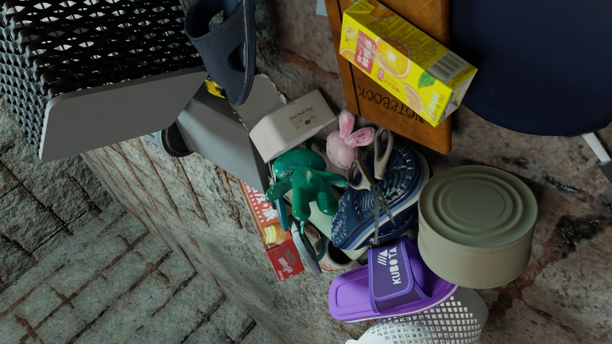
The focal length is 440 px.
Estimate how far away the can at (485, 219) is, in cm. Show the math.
Edges: (478, 164), (478, 289)
Physical size across the view ≈ 14.4 cm
Size in pixels = 289 - 164 = 125 px
Depth = focal length · physical size / size in pixels = 440 · 14.4 / 125 = 50.7 cm
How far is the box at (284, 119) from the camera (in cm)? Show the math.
Edges: (249, 137), (321, 94)
Physical size across the view ≈ 12.7 cm
Size in pixels = √((321 - 249)² + (137 - 94)²) = 84 px
Depth = focal length · physical size / size in pixels = 440 · 12.7 / 84 = 66.5 cm
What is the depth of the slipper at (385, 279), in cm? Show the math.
Edges: (331, 315), (437, 275)
Physical size across the view ≈ 17.7 cm
Size in pixels = √((437 - 331)² + (315 - 275)²) = 113 px
Depth = focal length · physical size / size in pixels = 440 · 17.7 / 113 = 68.9 cm
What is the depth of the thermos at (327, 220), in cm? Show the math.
Edges: (290, 190), (360, 256)
Physical size across the view ≈ 17.5 cm
Size in pixels = √((360 - 290)² + (256 - 190)²) = 96 px
Depth = focal length · physical size / size in pixels = 440 · 17.5 / 96 = 80.2 cm
